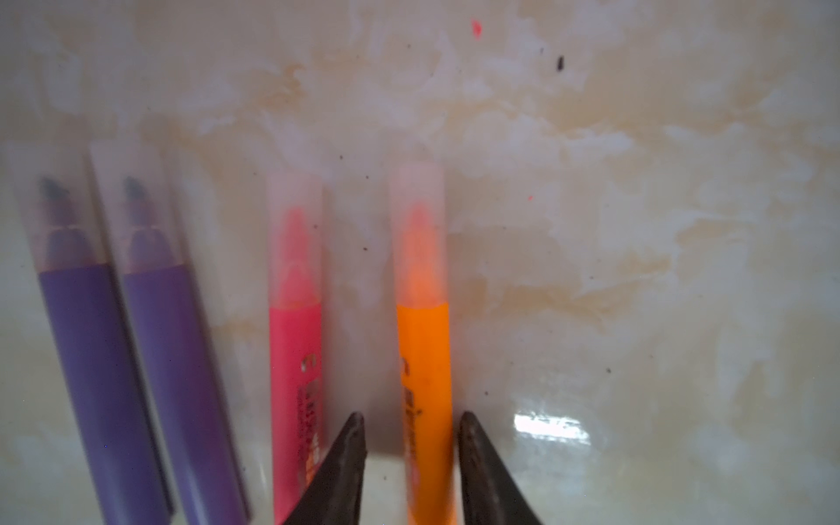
1. Printed on a clear overhead transparency and flipped over, which side of the orange pen at pixel <415, 184> would the purple pen at pixel <153, 270> show up on, left or right?
right
2. Working right-to-left across the frame, which of the pink pen at pixel <295, 190> and the purple pen at pixel <153, 270> gets handled last, the purple pen at pixel <153, 270> or the pink pen at pixel <295, 190>?
the purple pen
